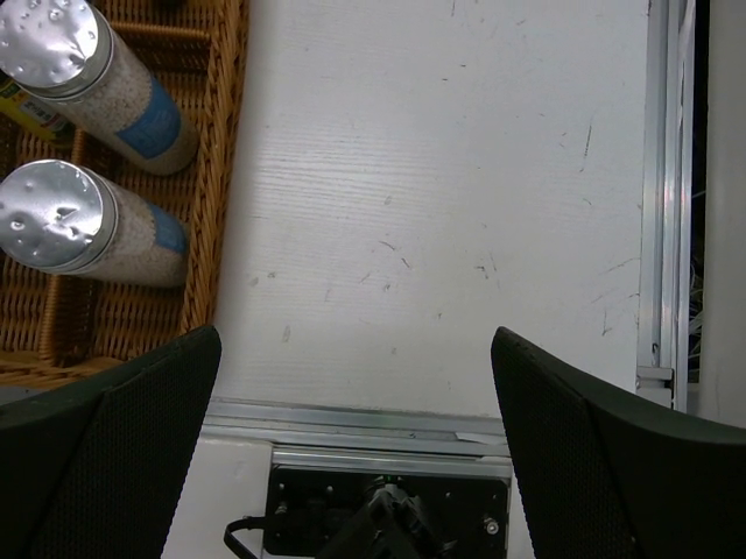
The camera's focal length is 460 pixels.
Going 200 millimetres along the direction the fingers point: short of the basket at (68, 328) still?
No
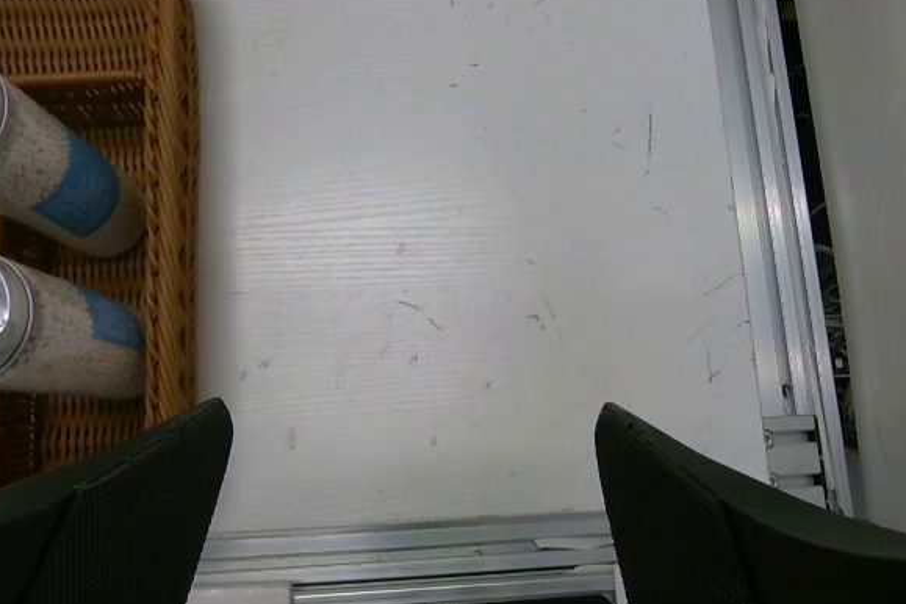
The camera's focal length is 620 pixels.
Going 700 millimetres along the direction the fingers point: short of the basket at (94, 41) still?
No
